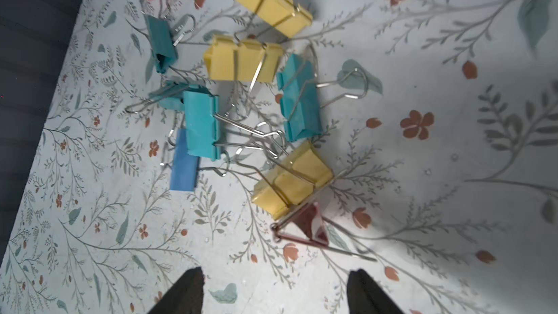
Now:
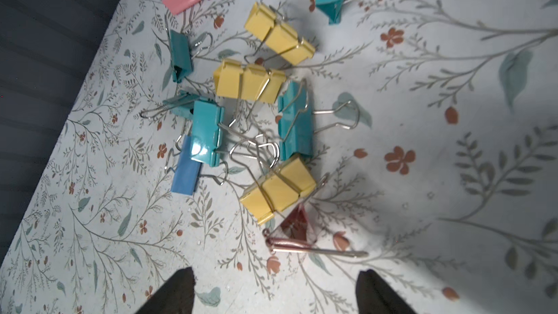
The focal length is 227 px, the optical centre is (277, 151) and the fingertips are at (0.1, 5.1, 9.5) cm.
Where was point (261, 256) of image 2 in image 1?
[276, 245]
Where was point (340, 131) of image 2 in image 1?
[349, 102]
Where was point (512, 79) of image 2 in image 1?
[533, 23]
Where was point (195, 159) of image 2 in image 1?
[192, 153]
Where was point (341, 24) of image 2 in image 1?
out of view
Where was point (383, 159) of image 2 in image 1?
[399, 126]
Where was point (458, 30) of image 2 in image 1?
out of view
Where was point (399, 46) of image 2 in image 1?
[404, 2]
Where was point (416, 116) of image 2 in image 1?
[430, 75]
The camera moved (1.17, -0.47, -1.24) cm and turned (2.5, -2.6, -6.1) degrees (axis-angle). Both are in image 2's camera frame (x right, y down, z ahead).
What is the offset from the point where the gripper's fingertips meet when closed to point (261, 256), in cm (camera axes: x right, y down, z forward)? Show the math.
Match in image 1: (276, 245)
Lens distortion: small
Corrected for the turn = (276, 245) rotated by (-2.5, 2.6, 6.1) degrees = (276, 257)
Parallax in x = 276 - 261 = 15 px
Pixels from centre = 276 - 277 = -1 px
Depth = (focal length * move right - pixels from centre * move ahead) / parallax = (227 * 1.17 - (-1) * (-1.24)) / 15 = (265.59 - 1.24) / 15 = 264.35 / 15 = 17.6 cm
Right of the camera ≈ -1.3 cm
Down from the camera ≈ 7.6 cm
Offset = (right, down, depth) - fingertips = (-1.3, 7.6, 17.6) - (0.1, 5.1, 9.5) = (-1.4, 2.5, 8.1) cm
Between the fingers? no
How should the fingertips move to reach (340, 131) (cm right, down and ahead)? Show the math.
Match in image 1: (349, 102)
Lens distortion: small
Corrected for the turn = (349, 102) rotated by (-2.5, 2.6, 6.1) degrees = (364, 120)
Parallax in x = 364 - 340 = 24 px
Pixels from centre = 364 - 277 = 87 px
Depth = (focal length * move right - pixels from centre * move ahead) / parallax = (227 * 1.17 - 87 * (-1.24)) / 24 = (265.59 - (-107.88)) / 24 = 373.47 / 24 = 15.6 cm
Right of the camera = (x - centre x) * depth / focal length = (340 - 277) * 15.6 / 227 = 4.3 cm
Down from the camera = (y - centre y) * depth / focal length = (131 - 151) * 15.6 / 227 = -1.4 cm
Offset = (right, down, depth) - fingertips = (4.3, -1.4, 15.6) - (0.1, 5.1, 9.5) = (4.2, -6.5, 6.1) cm
Between the fingers? no
